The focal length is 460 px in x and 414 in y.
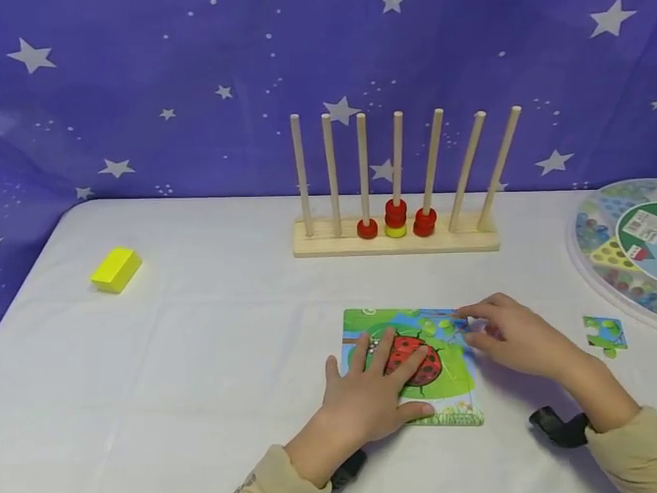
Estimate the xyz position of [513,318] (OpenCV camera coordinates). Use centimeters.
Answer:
(17.7, 7.6, 43.0)

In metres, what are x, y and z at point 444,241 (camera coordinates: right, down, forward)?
(0.157, -0.007, 0.616)

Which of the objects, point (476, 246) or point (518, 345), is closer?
point (518, 345)

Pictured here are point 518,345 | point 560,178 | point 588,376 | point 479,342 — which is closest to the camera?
point 588,376

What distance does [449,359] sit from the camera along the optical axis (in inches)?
19.84

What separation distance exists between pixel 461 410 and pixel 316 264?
0.861 feet

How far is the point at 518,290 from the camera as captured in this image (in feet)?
1.846

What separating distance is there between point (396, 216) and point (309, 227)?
4.58 inches

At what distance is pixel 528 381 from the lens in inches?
18.81

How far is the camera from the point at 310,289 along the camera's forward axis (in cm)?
57.8

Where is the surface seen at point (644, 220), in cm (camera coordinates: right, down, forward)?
(42.7, -3.9, 60.2)

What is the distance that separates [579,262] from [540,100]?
9.17 inches

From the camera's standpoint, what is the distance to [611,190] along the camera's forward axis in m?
0.653

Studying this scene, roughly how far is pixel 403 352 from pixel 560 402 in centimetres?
16.5

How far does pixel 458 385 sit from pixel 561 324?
0.512 feet

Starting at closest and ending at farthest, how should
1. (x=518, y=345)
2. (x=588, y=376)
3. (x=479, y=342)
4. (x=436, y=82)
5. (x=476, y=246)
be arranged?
(x=588, y=376)
(x=518, y=345)
(x=479, y=342)
(x=436, y=82)
(x=476, y=246)

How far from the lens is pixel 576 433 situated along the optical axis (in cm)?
38.8

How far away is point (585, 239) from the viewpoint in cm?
59.6

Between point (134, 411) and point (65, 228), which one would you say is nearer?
point (134, 411)

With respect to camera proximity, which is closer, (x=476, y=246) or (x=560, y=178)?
(x=476, y=246)

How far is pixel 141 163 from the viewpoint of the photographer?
68.8cm

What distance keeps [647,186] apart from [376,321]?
0.469m

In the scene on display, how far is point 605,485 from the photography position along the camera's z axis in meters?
0.409
